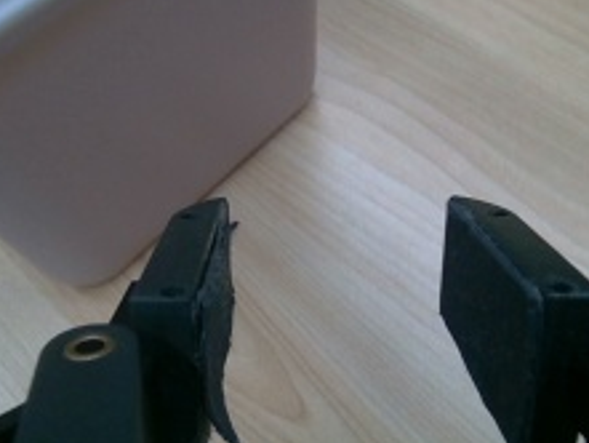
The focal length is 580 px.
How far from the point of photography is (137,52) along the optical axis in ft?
0.524

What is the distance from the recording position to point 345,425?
7.99 inches

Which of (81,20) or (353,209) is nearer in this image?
(81,20)

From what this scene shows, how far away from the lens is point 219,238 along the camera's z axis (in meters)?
0.097

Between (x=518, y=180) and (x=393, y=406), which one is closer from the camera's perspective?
(x=393, y=406)

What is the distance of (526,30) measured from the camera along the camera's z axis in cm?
28.3

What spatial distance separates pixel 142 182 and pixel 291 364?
0.085m

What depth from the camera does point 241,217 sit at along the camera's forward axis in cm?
24.2

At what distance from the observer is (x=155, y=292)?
7.4cm

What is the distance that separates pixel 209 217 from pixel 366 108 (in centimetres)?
17.9

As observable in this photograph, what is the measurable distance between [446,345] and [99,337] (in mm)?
167

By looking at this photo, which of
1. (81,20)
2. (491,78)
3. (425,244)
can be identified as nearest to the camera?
(81,20)

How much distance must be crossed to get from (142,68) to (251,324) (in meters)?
0.103

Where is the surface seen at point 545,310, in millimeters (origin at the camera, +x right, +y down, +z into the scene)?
(31, 11, 71)

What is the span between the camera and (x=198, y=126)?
0.207 m

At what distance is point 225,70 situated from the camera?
19.7 centimetres

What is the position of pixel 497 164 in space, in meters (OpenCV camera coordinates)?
(0.087, -0.025, 0.249)
